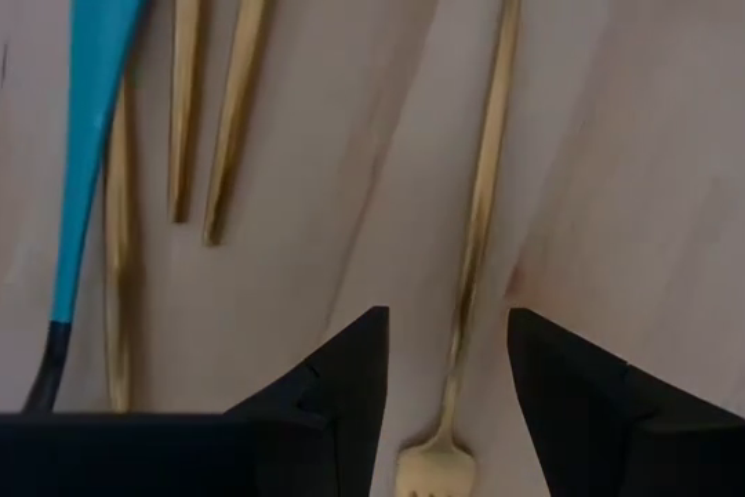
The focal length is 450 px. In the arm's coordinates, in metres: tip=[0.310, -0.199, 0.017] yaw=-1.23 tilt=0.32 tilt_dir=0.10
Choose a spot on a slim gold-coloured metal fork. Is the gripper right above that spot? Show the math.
Slim gold-coloured metal fork: pixel (473, 262)
Spot straight below the gripper: (443, 314)
Gap right in the image ≈ 0.009 m
Gap up in the image ≈ 0.015 m
Image right, in the arm's axes = (cos(yaw), sin(yaw)) = (cos(-1.23), sin(-1.23)) = (0.334, -0.942)
Image up, in the arm's axes = (-sin(yaw), cos(yaw)) = (0.942, 0.334)
Move = gap right × image right + gap up × image up = 0.009 × (0.334, -0.942) + 0.015 × (0.942, 0.334) = (0.017, -0.003) m
Goal = tip + move = (0.310, -0.199) + (0.017, -0.003) = (0.327, -0.202) m
Length of the move = √(0.017² + (-0.003)²) = 0.017 m
Lined up (within 0.02 m)? 0.017 < 0.02, so yes
